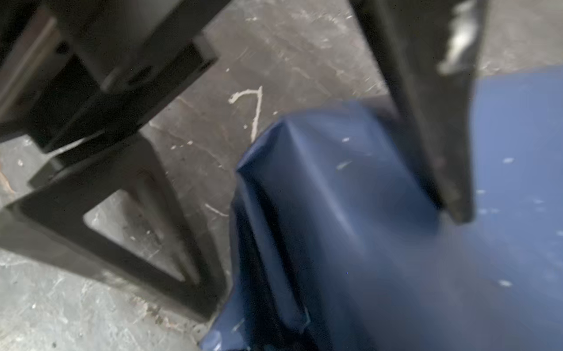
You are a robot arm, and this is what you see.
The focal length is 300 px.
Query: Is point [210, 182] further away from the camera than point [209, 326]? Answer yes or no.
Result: Yes
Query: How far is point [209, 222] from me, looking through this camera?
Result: 14.6 centimetres
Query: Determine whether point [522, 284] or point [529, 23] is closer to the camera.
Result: Point [522, 284]
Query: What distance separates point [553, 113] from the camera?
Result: 12.9 centimetres
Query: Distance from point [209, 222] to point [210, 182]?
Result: 2.1 centimetres
